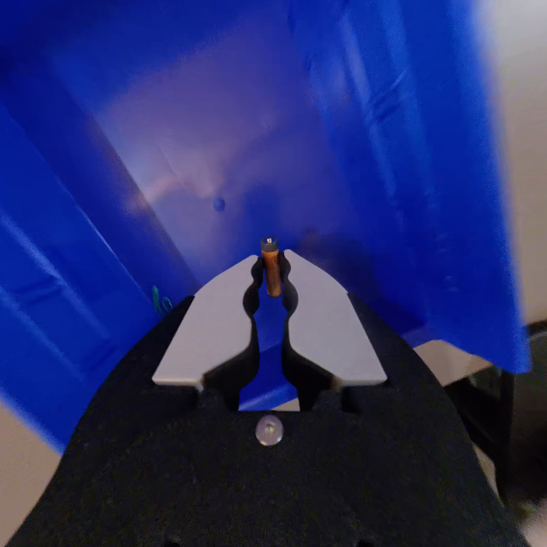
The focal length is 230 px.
Along the viewing direction, how far away is point [483, 131]? In cm, please. Roughly is fine. 7 cm.
Depth reading at point [370, 95]? In cm, please. Roughly is fine. 11 cm.
How much distance separates the camera from point [94, 347]? In cm, please. Roughly is fine. 14 cm.
How far back from the lens is point [229, 283]? In cm, please. Roughly is fine. 10 cm.
whats closer to the camera point [265, 191] or point [518, 278] Point [265, 191].
What's the depth to point [367, 342]? In cm, please. Roughly is fine. 7 cm.
